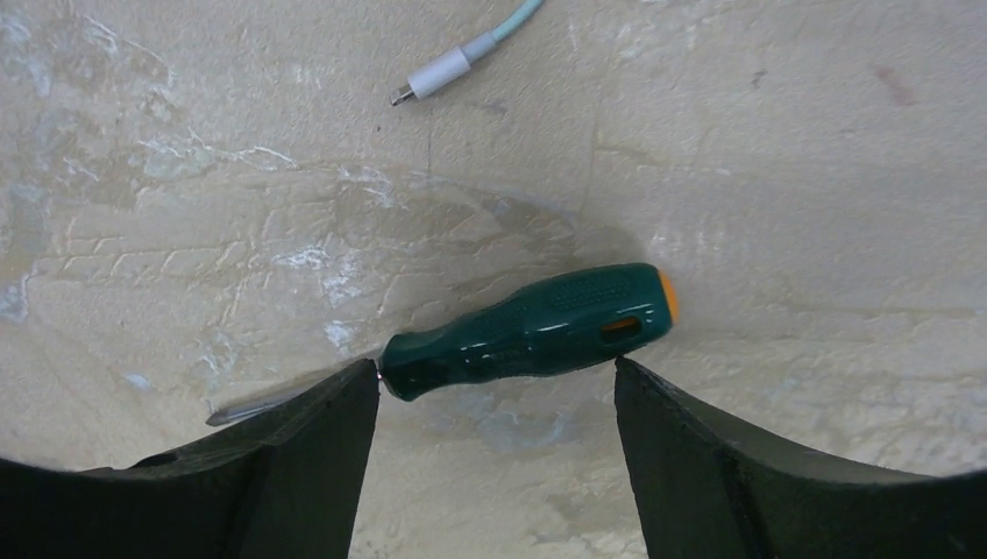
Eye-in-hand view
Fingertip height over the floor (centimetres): 2.0
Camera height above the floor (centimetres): 14.5
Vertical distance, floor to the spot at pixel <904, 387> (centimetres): 0.0
